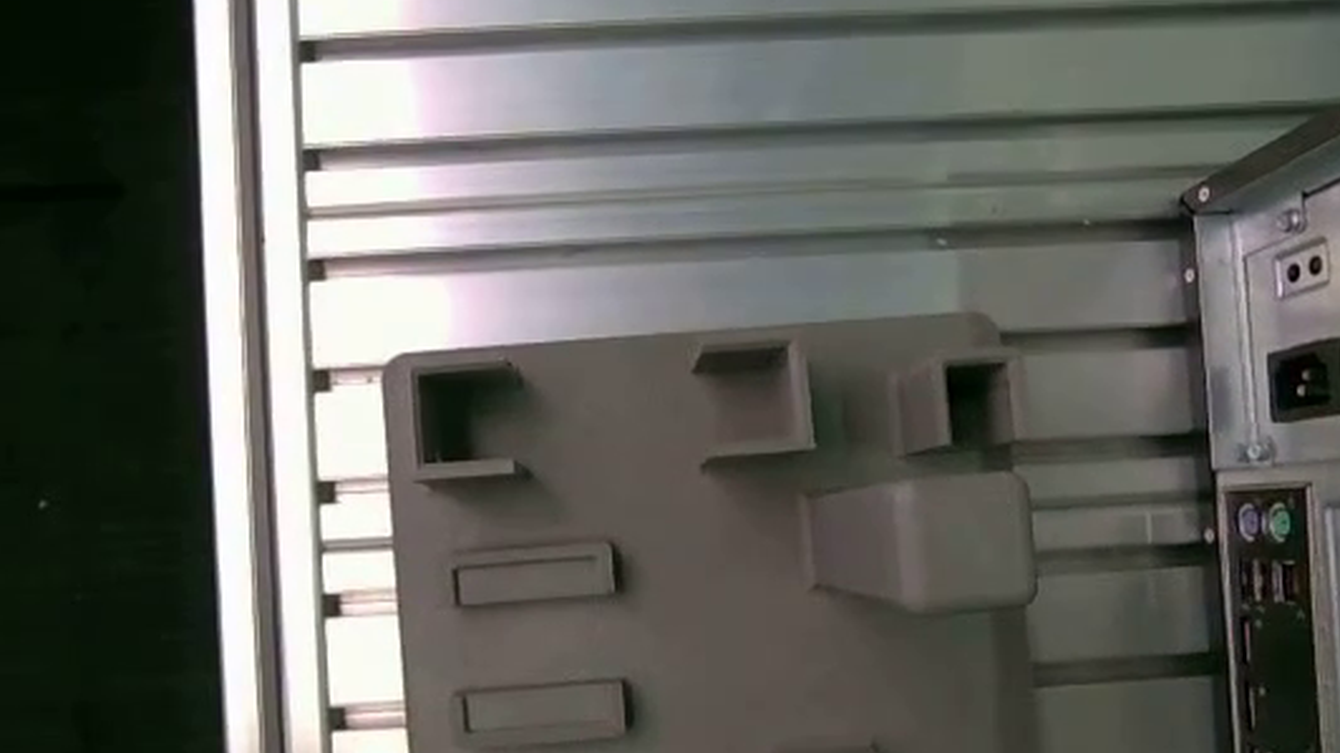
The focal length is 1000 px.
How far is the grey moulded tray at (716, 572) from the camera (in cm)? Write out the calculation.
Real size: about 21.5 cm
Edge pixels: (405, 659), (1023, 614)
Size in the image = sqrt((1023 - 405)^2 + (659 - 614)^2) = 620 px
Distance = focal length * real size / size in the image = 1000 * 21.5 / 620 = 34.7 cm
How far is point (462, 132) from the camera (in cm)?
35.7
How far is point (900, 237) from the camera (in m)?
0.358
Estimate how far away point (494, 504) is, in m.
0.345
